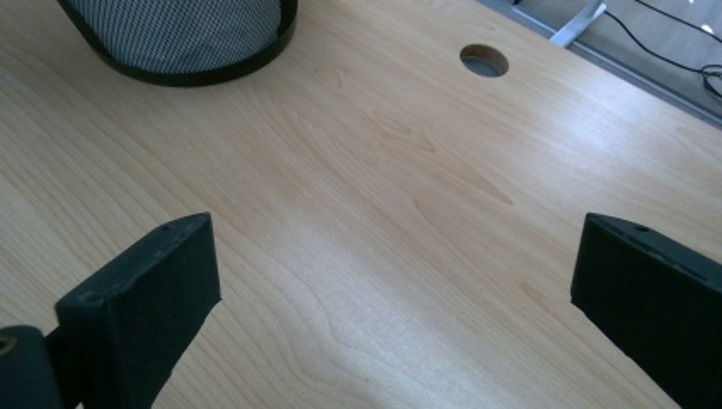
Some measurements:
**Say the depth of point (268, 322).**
21.6 centimetres.

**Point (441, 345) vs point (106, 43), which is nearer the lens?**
Point (441, 345).

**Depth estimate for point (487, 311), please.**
23.3 centimetres.

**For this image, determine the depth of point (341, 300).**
22.7 centimetres.

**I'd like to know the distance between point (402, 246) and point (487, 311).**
6.7 centimetres.

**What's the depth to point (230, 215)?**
24.8 centimetres.

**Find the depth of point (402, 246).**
25.0 centimetres.

